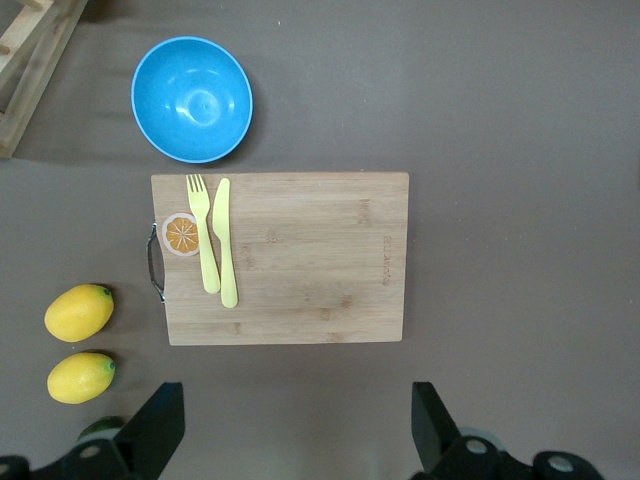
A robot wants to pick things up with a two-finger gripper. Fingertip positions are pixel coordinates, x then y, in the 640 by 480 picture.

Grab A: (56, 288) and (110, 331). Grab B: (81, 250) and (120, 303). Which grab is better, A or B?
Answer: A

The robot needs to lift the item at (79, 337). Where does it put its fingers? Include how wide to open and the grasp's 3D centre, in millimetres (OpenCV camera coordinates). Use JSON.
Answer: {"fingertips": [[62, 285], [106, 335]], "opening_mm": 85, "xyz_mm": [-314, 87, 506]}

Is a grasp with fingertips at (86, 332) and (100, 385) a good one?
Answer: No

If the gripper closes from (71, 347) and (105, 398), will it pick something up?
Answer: Yes

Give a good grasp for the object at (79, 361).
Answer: [[59, 353], [110, 394]]

